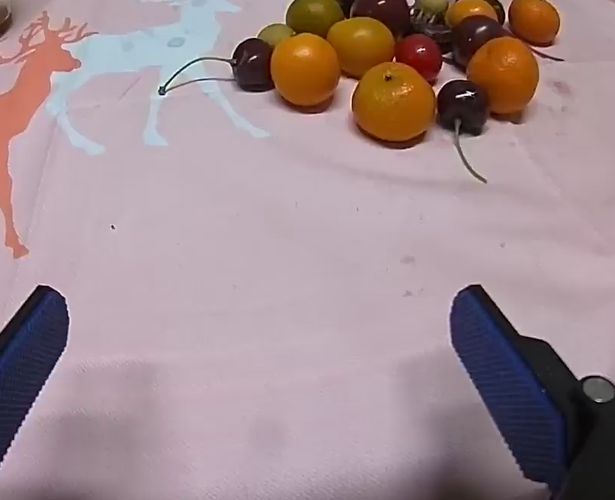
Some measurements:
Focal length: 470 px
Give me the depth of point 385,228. 19.6 cm
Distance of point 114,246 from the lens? 18.6 cm
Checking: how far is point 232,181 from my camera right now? 21.2 cm
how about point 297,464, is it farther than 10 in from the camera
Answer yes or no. No
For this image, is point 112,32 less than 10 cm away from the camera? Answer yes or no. No
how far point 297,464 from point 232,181 12.9 cm
